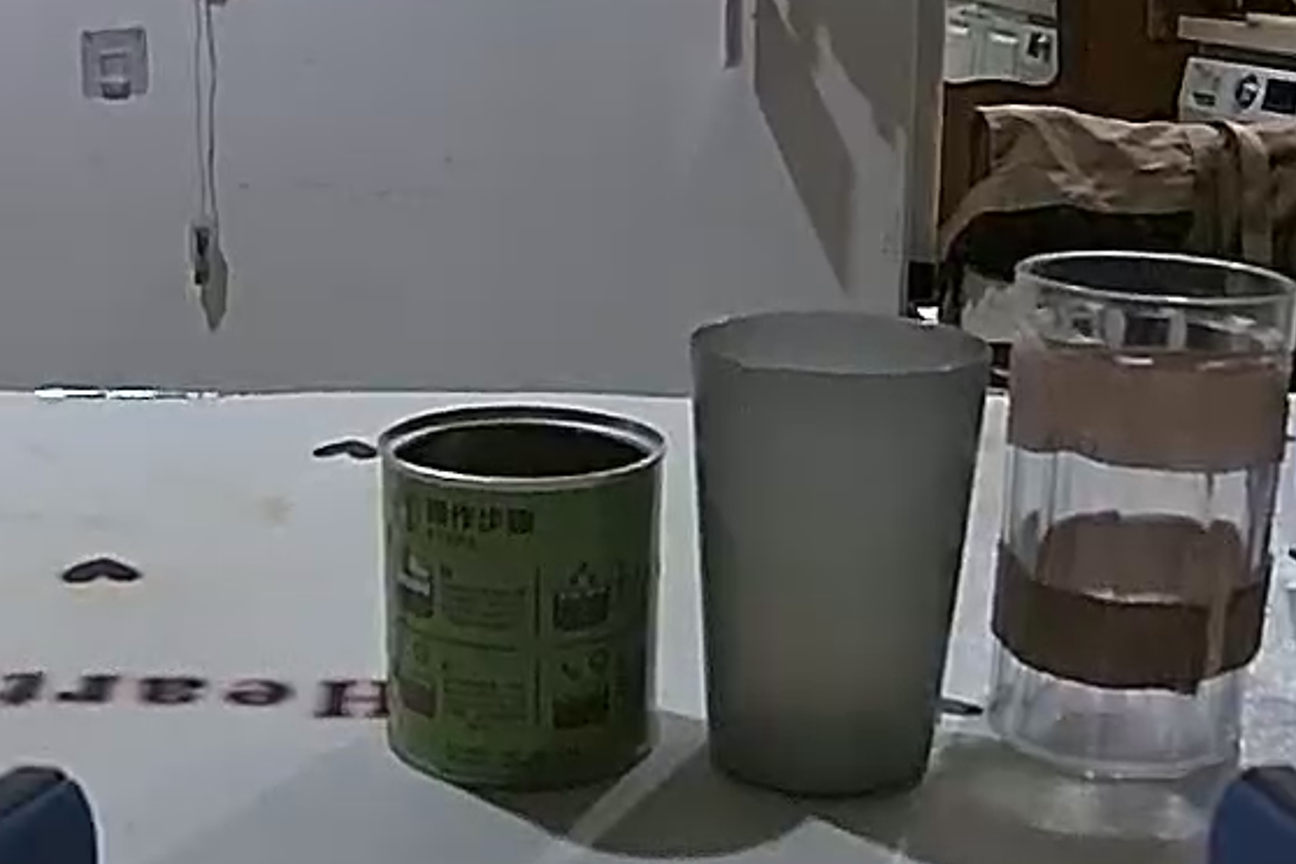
Question: From this photo, how wide is the green can?
Answer: 6.7 centimetres.

Question: Can you estimate how long the frosted tumbler at (830, 423) is?
Answer: 12.3 centimetres.

Question: Does a 2.8 centimetres opening suffice to grasp the frosted tumbler at (830, 423) across its width? Return a boolean.
Answer: False

Question: What is the longest dimension of the green can?
Answer: 10.3 centimetres.

Question: How far is the frosted tumbler at (830, 423) from me, looking through this camera?
Answer: 39.8 centimetres.

Question: Tell me the distance between the camera and the green can.
Answer: 40.8 centimetres.

Question: Distance between the green can at (519, 519) and the frosted tumbler at (830, 423) please
Answer: 7.7 centimetres.

